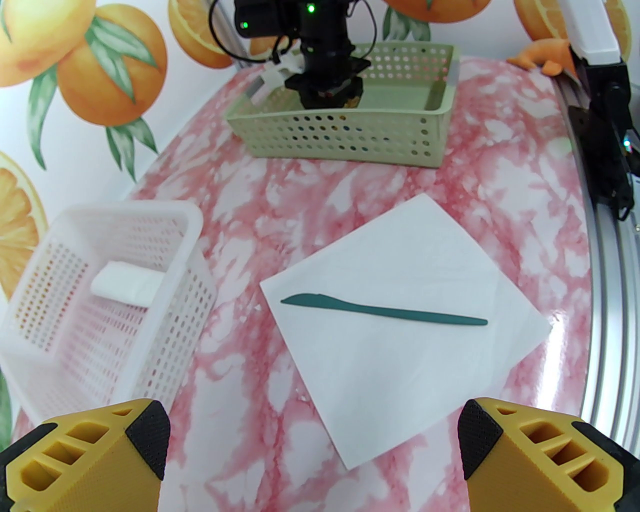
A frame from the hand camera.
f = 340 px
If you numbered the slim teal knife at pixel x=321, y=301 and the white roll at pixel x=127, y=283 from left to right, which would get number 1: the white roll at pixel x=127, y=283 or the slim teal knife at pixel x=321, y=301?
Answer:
the white roll
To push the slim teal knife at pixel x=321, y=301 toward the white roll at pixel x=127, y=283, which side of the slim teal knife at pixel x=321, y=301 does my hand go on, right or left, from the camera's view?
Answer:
right
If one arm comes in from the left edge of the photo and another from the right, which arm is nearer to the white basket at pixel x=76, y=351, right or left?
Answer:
left
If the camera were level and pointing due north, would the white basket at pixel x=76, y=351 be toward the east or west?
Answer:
west
